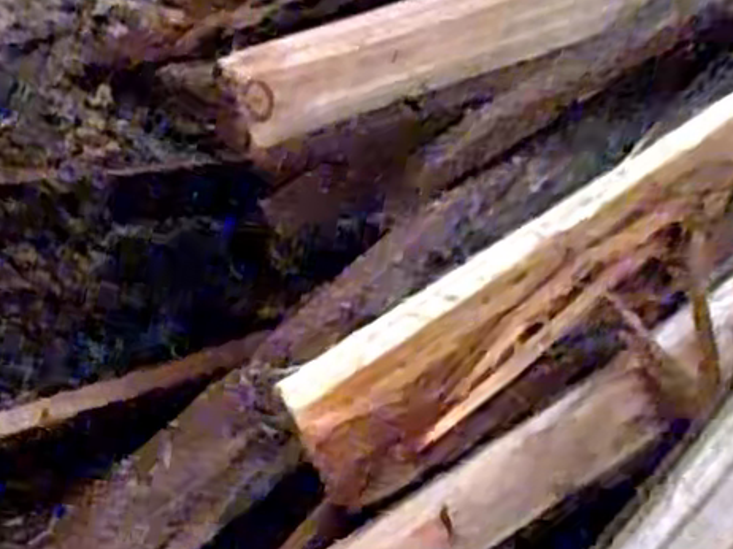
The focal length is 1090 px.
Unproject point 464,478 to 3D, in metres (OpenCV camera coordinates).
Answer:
(0.019, 0.042, 0.227)

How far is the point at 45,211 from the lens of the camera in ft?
1.260

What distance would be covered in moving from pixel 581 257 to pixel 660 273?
17 millimetres

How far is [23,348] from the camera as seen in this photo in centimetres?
36.3

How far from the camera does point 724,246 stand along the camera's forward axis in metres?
0.240

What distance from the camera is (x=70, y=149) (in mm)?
397

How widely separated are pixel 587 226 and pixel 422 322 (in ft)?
0.128

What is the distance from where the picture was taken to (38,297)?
14.61 inches

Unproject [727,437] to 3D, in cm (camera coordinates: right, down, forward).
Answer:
(5.7, 2.7, 18.5)

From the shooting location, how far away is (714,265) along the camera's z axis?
24.0 centimetres

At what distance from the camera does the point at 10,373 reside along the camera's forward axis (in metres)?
0.358

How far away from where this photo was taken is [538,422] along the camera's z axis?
0.229m

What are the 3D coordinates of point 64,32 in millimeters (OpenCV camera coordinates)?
(-119, -95, 419)

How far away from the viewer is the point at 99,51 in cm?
41.4
